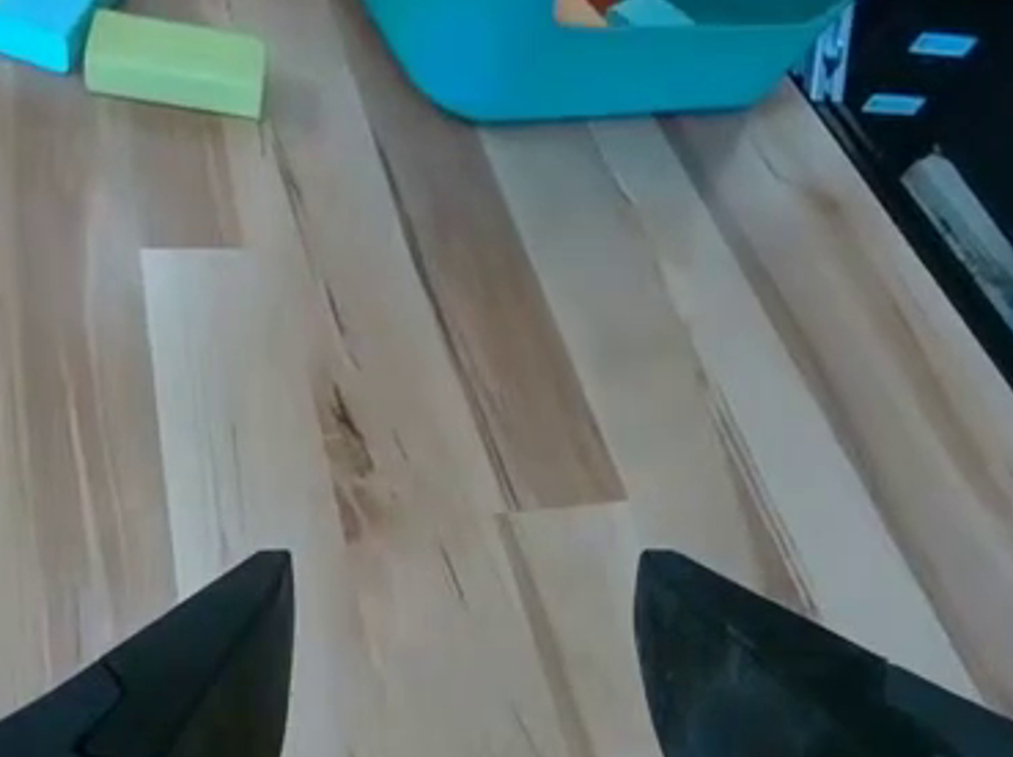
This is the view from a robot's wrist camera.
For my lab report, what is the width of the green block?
2.8 cm, roughly.

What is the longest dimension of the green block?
6.0 cm.

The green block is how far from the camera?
It's 30.5 cm away.

